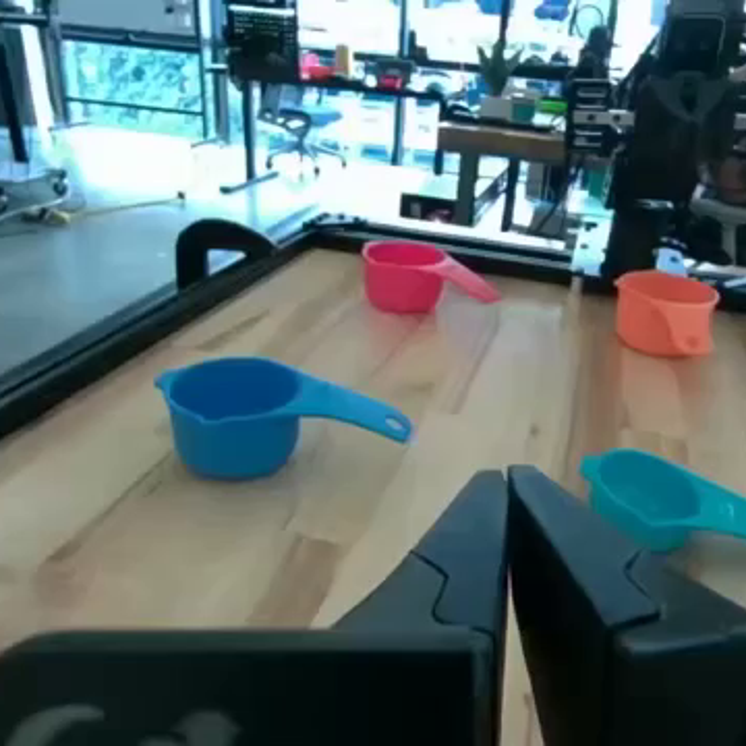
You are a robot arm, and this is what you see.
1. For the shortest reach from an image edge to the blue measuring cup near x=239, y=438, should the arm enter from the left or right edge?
left
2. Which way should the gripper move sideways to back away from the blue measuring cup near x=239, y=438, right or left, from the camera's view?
right
